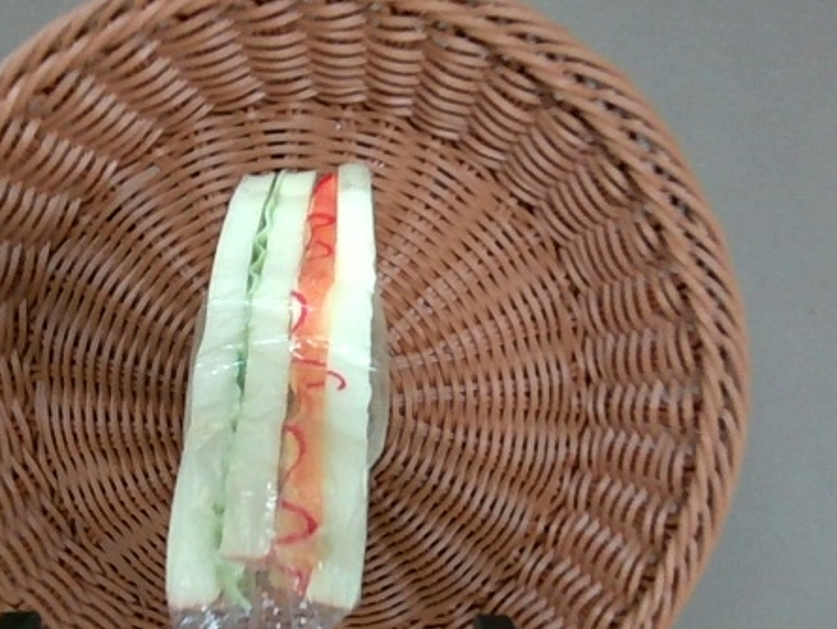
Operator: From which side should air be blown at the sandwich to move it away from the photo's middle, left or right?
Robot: Right
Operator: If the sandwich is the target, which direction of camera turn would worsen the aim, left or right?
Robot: Right
